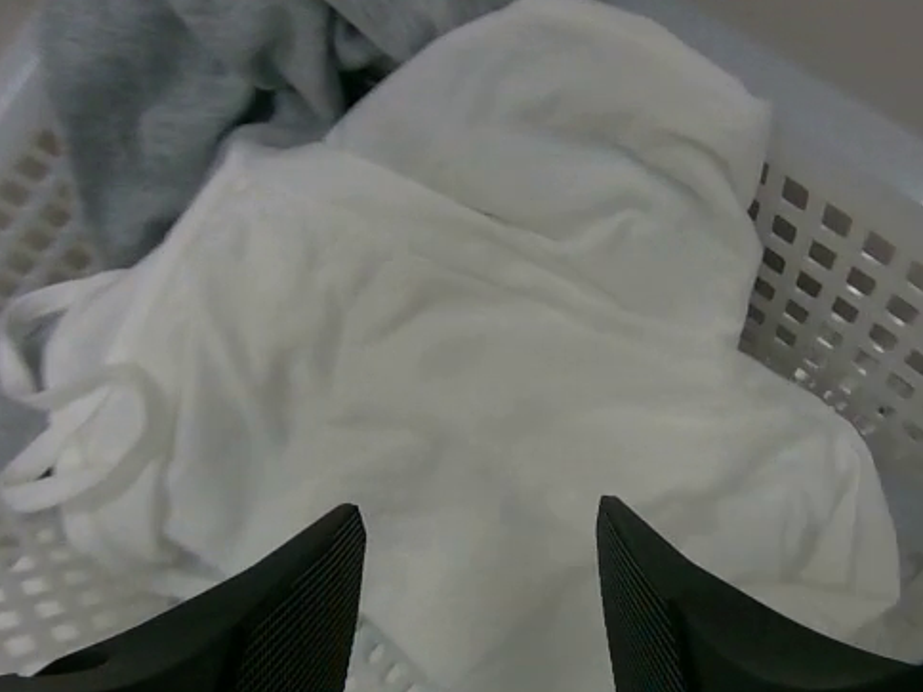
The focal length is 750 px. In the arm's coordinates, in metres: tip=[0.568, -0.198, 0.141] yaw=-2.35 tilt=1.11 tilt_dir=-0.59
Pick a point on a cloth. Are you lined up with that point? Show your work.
Cloth: pixel (170, 52)
Going straight down, the gripper lands at: (565, 532)
Offset right in the picture ≈ -0.102 m
Offset up in the picture ≈ 0.142 m
Picture right, in the arm's axes = (cos(yaw), sin(yaw)) = (cos(-2.35), sin(-2.35)) = (-0.703, -0.711)
Picture up, in the arm's axes = (-sin(yaw), cos(yaw)) = (0.711, -0.703)
Move = offset right × picture right + offset up × picture up = -0.102 × (-0.703, -0.711) + 0.142 × (0.711, -0.703) = (0.173, -0.027) m
New position = tip + move = (0.568, -0.198) + (0.173, -0.027) = (0.741, -0.225) m
Distance to move = √(0.173² + (-0.027)²) = 0.175 m
Lined up (within 0.02 m)? 0.175 ≥ 0.02, so no
